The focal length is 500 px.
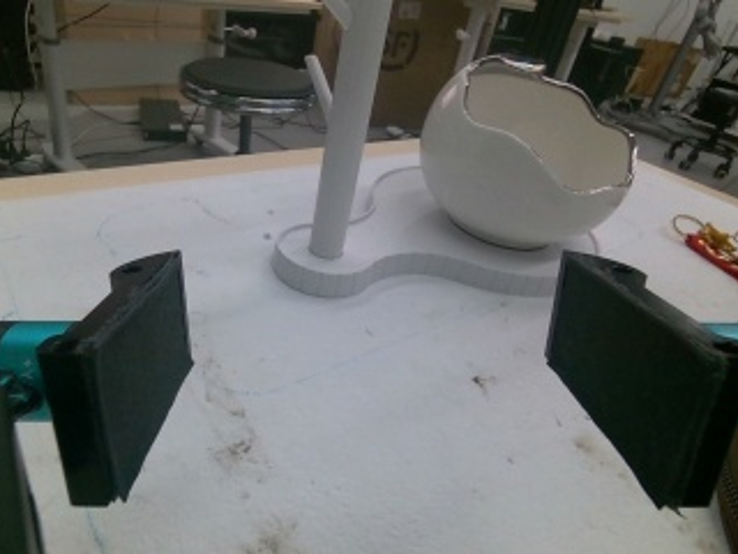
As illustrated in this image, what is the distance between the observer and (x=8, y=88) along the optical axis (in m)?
1.771

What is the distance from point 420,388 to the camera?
0.755 feet

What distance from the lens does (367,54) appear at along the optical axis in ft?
0.762

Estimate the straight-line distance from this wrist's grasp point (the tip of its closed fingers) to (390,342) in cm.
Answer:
14.3

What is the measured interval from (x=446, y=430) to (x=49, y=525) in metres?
0.146

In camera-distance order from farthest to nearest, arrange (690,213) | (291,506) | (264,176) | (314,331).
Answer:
(690,213) → (264,176) → (314,331) → (291,506)

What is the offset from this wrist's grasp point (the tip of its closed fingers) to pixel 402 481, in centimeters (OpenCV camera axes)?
(1.2, 6.9, 7.2)

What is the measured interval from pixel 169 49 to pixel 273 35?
532mm

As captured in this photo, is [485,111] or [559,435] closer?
[559,435]

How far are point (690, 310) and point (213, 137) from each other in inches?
78.86

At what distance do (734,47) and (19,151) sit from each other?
4257 mm

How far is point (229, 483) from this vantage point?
16.7cm

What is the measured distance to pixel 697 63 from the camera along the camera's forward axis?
3.752 m

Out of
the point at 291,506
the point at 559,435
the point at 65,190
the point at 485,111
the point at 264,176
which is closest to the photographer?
the point at 291,506

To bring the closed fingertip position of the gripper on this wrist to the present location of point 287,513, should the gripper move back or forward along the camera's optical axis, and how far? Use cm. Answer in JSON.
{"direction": "forward", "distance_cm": 5.1}

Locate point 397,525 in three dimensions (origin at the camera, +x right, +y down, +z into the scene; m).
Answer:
(0.009, 0.084, 0.170)

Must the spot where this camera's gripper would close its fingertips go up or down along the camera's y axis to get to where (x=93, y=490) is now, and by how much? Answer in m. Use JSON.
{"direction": "down", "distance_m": 0.025}

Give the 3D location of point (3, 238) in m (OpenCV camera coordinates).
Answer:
(-0.200, -0.021, 0.254)

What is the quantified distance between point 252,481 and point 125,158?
1.932m

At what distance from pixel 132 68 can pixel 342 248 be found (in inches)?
80.14

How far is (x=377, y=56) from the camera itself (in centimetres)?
23.6

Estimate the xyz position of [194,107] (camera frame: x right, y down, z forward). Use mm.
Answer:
(-802, -782, 2227)

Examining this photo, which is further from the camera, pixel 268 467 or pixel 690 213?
pixel 690 213

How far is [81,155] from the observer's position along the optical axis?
1.740 metres

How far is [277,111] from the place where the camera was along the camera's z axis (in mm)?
1130

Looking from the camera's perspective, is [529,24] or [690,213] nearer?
[690,213]

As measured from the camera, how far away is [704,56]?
3655 millimetres
